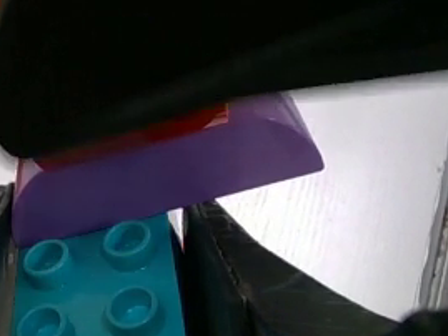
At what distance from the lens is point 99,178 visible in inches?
4.79

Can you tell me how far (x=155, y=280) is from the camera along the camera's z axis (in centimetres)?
11.8

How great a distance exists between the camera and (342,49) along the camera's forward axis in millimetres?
67

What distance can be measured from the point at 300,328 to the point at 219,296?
1.09 inches

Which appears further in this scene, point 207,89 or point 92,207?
point 92,207

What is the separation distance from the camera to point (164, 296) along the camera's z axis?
11.5 cm

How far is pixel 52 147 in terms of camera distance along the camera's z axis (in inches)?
2.94

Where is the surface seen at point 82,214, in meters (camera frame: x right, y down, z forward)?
(-0.028, 0.009, 0.125)

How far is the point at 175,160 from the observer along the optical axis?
0.120m

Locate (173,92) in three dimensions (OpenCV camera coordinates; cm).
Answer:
(-0.6, -0.8, 7.1)

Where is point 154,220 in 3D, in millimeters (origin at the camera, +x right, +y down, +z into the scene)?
(-14, 10, 128)

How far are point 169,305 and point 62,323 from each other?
0.060ft

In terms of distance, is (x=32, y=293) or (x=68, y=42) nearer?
(x=68, y=42)

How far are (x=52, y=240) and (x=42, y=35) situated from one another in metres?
0.069

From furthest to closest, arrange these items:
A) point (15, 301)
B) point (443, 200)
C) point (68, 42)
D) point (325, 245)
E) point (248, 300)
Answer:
point (443, 200) > point (325, 245) > point (15, 301) > point (248, 300) > point (68, 42)

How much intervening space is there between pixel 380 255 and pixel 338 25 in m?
0.380

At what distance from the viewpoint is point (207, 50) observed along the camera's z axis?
66 millimetres

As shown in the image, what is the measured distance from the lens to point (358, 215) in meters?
0.427

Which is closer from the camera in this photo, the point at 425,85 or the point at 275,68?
the point at 275,68

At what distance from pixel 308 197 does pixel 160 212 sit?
0.296 m

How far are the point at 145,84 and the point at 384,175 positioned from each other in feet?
1.262

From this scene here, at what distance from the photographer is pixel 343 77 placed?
6.9 cm

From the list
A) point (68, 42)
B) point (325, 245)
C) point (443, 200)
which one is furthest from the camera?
point (443, 200)
